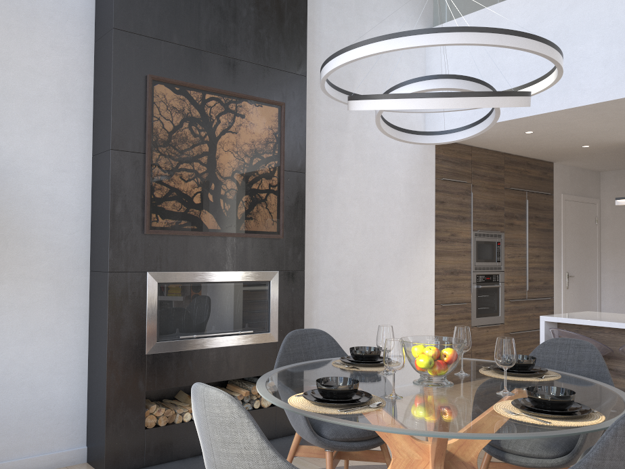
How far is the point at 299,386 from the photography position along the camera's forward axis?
2.45 m

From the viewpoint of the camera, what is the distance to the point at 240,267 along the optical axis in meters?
4.14

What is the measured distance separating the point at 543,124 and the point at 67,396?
14.4 feet

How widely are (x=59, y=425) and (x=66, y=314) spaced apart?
684 mm

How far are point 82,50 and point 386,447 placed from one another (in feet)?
9.87

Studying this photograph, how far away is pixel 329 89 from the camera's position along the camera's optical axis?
9.03 ft

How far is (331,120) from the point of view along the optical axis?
16.8 feet

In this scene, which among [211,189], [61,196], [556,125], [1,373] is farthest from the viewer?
[556,125]

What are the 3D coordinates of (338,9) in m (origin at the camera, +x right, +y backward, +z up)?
(0.23, -5.22, 1.94)

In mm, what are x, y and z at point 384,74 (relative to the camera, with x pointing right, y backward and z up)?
(667, -5566, 1476)

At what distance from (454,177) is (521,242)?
138cm

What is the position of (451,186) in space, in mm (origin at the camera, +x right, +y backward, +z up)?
(1412, -6149, 486)

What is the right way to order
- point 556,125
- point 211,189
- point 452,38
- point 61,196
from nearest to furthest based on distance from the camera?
point 452,38 < point 61,196 < point 211,189 < point 556,125

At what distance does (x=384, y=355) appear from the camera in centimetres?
227

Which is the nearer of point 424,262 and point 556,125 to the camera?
point 556,125

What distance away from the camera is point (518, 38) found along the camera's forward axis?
2.14 m

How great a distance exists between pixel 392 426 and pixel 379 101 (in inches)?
47.5

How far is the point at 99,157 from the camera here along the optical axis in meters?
3.72

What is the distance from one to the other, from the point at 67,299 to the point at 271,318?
1382mm

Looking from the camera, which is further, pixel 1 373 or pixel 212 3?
pixel 212 3

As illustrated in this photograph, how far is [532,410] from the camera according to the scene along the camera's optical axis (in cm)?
209

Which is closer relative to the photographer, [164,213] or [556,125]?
[164,213]

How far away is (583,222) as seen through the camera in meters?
7.86
